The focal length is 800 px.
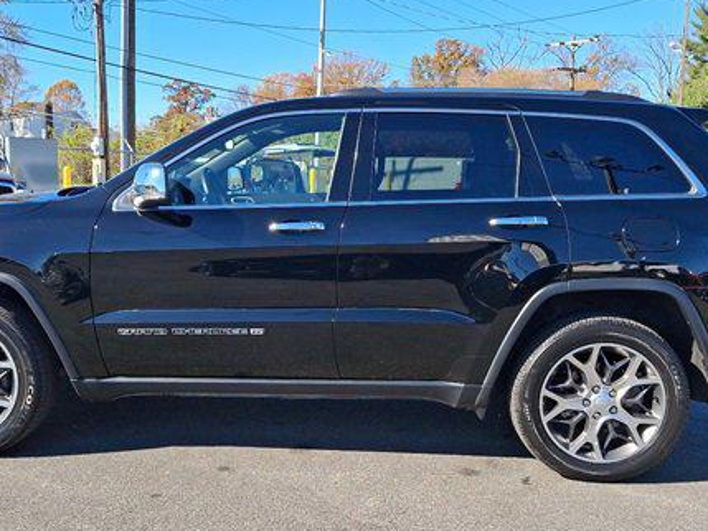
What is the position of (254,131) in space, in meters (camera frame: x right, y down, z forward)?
(-0.51, -0.69, 4.11)

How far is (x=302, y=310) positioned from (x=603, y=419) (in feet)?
5.16

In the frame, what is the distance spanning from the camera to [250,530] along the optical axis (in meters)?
3.37

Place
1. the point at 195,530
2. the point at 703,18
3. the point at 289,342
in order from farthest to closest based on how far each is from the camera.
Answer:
1. the point at 703,18
2. the point at 289,342
3. the point at 195,530

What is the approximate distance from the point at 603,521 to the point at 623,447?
0.56m

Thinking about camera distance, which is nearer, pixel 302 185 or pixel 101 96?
pixel 302 185

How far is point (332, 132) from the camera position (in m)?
4.10

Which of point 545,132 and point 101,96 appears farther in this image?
point 101,96

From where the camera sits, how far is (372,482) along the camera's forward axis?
392cm

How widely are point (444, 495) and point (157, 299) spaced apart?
66.2 inches

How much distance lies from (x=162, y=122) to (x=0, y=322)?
67.8 metres

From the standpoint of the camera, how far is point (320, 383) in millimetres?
4013

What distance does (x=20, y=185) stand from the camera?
40.9 ft

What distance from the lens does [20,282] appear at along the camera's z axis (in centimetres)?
393

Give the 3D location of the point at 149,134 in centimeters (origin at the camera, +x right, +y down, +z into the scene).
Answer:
(-1179, -755, 4609)

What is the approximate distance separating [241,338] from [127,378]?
0.64 m

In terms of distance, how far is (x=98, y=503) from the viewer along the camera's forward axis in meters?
3.57

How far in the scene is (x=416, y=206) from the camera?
396 centimetres

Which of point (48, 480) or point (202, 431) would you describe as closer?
point (48, 480)

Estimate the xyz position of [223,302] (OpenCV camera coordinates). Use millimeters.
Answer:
(-641, 183, 3920)

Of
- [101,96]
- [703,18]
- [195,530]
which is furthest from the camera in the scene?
[703,18]

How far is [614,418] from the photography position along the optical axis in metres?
4.00

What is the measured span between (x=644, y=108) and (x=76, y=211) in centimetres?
291
